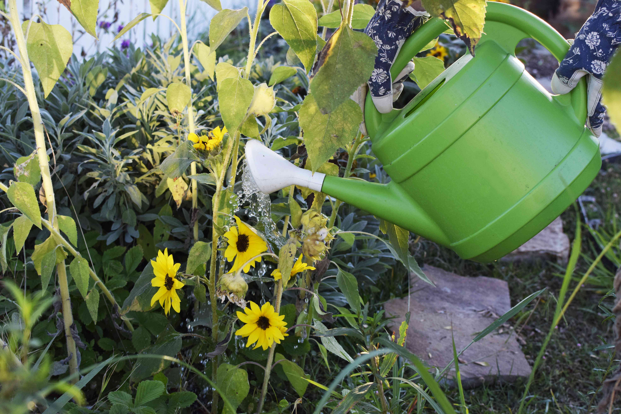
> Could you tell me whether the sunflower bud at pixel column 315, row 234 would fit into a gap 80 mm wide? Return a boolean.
true
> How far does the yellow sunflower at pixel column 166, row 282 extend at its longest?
The true length of the yellow sunflower at pixel column 166, row 282, not its pixel size, is 83 mm.
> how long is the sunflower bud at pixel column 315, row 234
End to end, the sunflower bud at pixel column 315, row 234 spans about 64 mm.
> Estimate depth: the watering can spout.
Seen from the camera, the watering can spout lies at a depth of 889 mm.
